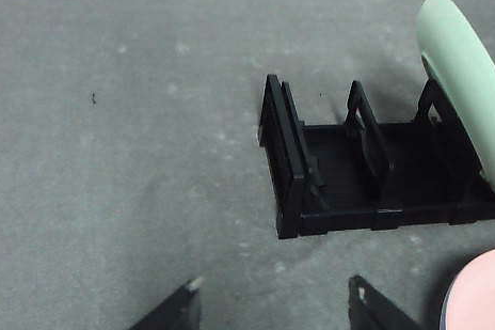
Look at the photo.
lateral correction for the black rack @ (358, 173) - right
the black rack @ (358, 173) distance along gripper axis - 32 cm
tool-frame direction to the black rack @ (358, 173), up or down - down
